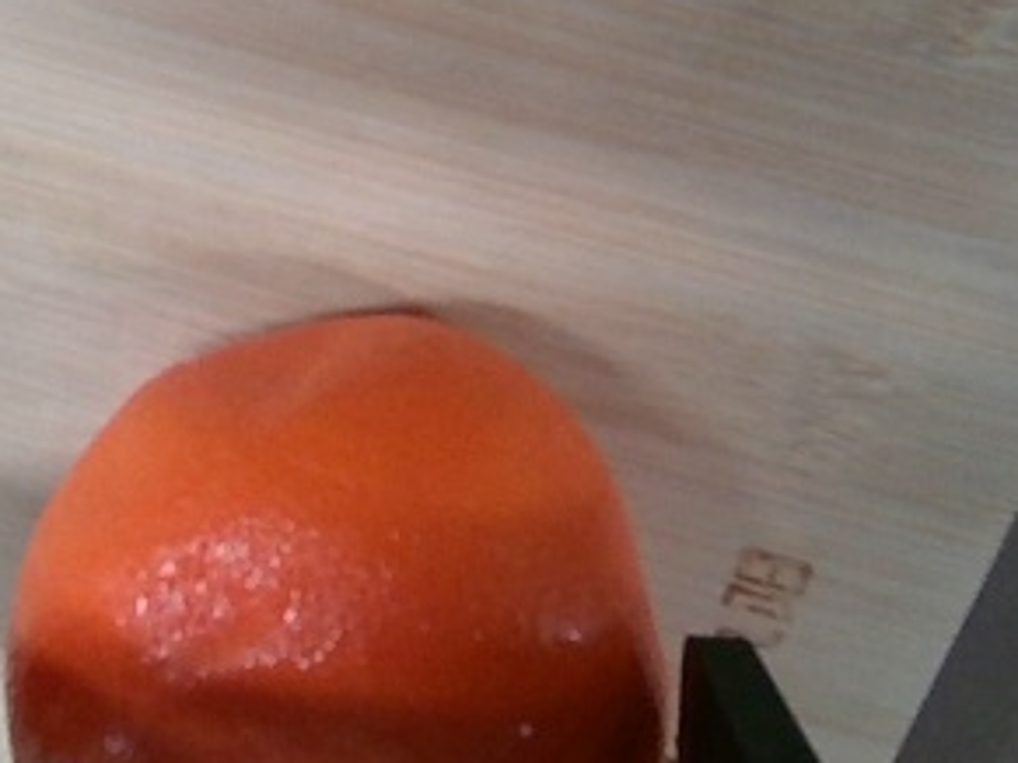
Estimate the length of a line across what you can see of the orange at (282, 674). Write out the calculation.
True size ≈ 6.9 cm
Edge pixels: (12, 742), (640, 585)
Size in the image = sqrt((640 - 12)^2 + (742 - 585)^2) = 647 px
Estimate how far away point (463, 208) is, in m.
0.167
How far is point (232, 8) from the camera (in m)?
0.162
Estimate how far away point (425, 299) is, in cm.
17.2
